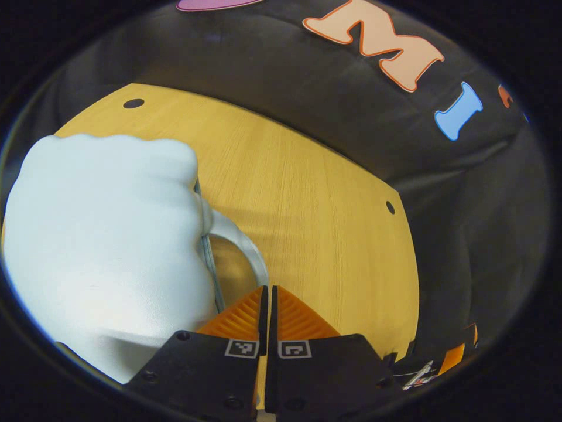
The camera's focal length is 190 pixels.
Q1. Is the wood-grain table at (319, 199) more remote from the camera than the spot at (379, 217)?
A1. No.

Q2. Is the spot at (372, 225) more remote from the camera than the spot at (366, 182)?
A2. No.

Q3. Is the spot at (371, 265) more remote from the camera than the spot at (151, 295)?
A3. Yes.

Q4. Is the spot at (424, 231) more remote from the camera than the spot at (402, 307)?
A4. Yes.

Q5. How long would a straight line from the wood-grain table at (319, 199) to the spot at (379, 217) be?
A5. 24.7 centimetres.

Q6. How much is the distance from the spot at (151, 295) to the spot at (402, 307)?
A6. 59.8 centimetres.

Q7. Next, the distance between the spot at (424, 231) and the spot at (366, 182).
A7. 35.7 centimetres.

